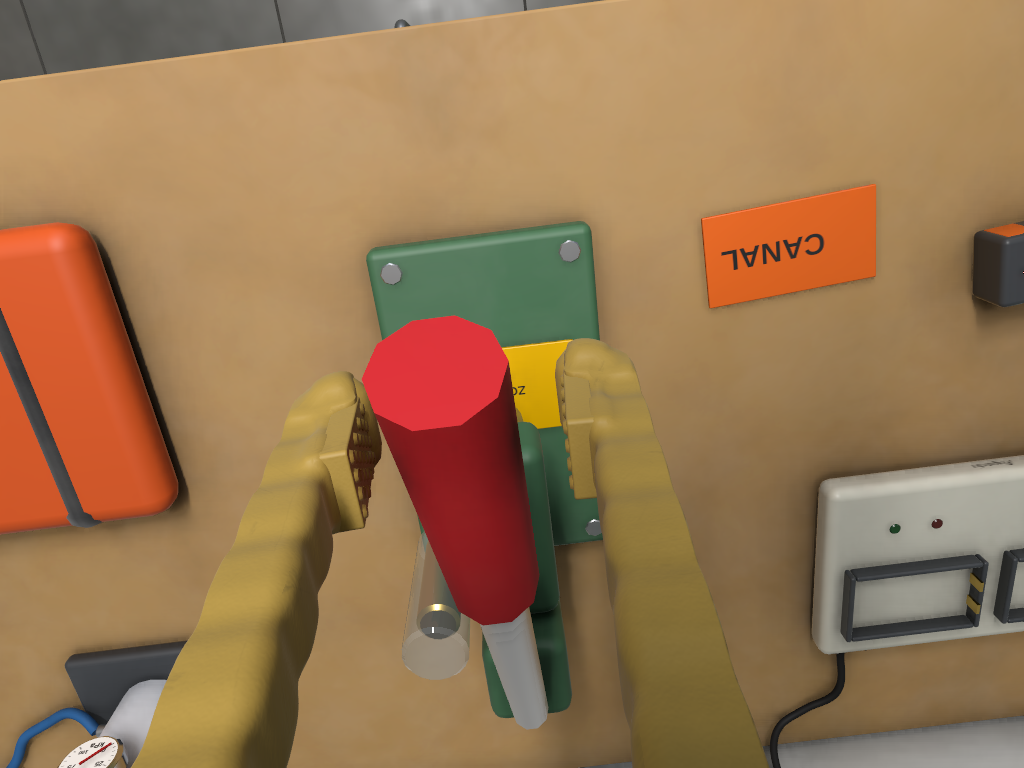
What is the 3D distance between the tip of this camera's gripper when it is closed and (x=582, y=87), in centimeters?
30.5

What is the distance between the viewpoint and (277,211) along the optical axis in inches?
17.11

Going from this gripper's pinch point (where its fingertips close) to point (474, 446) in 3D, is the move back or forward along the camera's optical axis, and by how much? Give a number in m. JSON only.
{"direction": "back", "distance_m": 0.041}

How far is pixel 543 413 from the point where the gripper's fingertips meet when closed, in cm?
29.6

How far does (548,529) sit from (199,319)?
271mm

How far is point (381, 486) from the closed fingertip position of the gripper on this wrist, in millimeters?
353

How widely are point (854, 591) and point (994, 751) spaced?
0.792ft

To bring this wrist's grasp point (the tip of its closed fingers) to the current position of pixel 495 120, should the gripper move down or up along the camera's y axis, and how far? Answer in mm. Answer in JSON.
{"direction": "up", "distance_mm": 163}

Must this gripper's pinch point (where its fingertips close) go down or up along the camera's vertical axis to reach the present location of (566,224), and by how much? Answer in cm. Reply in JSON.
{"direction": "up", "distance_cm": 10.3}

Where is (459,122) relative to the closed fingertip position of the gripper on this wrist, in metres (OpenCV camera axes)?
(-0.020, -0.162, 0.246)

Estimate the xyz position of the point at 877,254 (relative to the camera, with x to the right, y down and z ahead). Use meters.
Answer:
(0.238, -0.084, 0.457)

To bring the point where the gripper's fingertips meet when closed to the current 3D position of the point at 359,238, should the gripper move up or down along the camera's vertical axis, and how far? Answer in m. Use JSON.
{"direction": "up", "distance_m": 0.097}

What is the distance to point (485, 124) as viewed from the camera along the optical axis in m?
0.420

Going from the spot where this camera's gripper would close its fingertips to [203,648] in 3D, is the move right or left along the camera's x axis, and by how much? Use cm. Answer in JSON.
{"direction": "left", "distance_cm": 2.8}

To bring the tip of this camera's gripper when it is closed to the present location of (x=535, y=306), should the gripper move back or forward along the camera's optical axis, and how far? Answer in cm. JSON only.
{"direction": "forward", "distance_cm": 26.9}

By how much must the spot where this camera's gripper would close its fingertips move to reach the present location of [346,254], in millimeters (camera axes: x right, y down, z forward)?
(-94, -88, 273)

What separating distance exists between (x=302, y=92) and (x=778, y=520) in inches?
17.36

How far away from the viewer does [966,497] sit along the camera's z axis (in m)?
0.494

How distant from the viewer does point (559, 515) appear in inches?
19.69

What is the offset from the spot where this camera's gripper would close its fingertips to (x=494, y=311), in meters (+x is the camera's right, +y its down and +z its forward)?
(0.000, -0.051, 0.269)
